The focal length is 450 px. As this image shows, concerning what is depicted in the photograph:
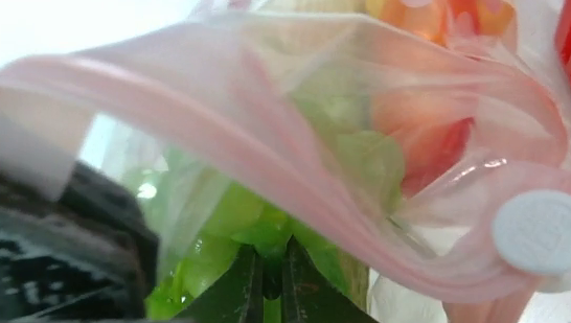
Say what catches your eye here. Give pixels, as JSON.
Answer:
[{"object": "red fruit", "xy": [434, 144]}, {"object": "white round button", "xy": [547, 234]}, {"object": "zipper", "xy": [149, 65]}]

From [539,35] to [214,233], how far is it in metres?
0.249

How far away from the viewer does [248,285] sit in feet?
0.313

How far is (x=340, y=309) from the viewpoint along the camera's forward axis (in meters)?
0.082

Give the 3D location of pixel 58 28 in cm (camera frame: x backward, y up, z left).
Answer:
(-39.8, 11.8, 20.4)

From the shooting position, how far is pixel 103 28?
38.3 centimetres

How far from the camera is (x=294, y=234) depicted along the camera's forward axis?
130mm

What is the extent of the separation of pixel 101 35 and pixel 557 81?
0.342 metres

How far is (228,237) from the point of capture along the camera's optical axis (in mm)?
132

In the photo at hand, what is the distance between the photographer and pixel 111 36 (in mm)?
379

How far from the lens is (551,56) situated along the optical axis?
0.273 m

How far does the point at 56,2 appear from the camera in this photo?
1.330ft

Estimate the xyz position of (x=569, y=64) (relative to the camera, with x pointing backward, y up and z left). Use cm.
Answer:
(-24.3, 5.1, -15.0)
